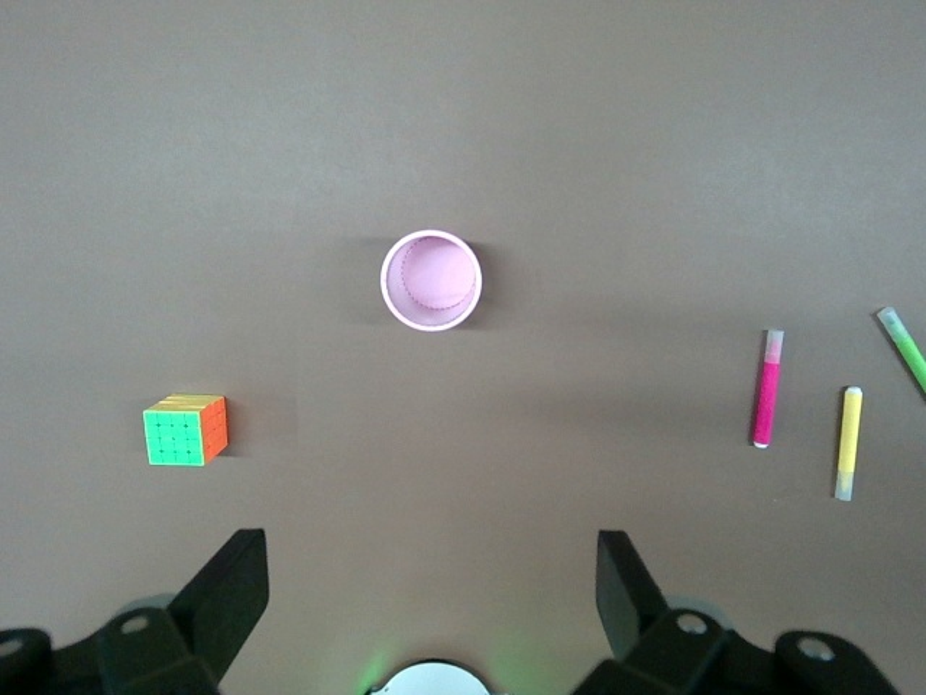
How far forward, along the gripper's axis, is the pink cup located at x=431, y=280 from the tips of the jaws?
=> 0.433 m.
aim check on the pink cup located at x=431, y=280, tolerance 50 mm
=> No.
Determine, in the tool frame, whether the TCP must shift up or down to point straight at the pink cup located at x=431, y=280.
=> Up.
